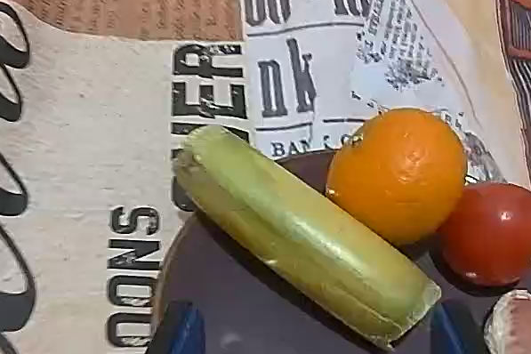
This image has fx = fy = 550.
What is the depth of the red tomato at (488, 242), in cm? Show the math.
True span ≈ 4.8 cm
Edge pixels: (465, 281), (523, 187)
Span in pixels = √((523 − 465)² + (281 − 187)²) = 110 px
Distance from the camera = focal length × true span / span in pixels = 550 × 4.8 / 110 = 24.0 cm
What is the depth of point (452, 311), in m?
0.112
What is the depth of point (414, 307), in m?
0.194
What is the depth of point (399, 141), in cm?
22.1
